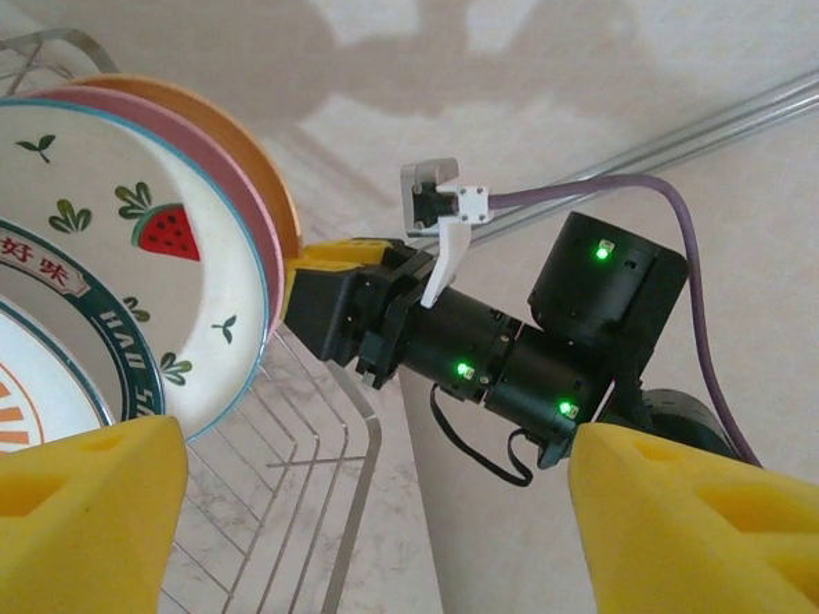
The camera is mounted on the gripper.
Operator: Would someone who claims the yellow plate seen at (x=165, y=94) lies right of the image centre be mistaken?
Robot: yes
Operator: If this photo were rotated 360 degrees, which side would the yellow plate seen at (x=165, y=94) be on, left or right?
Robot: left
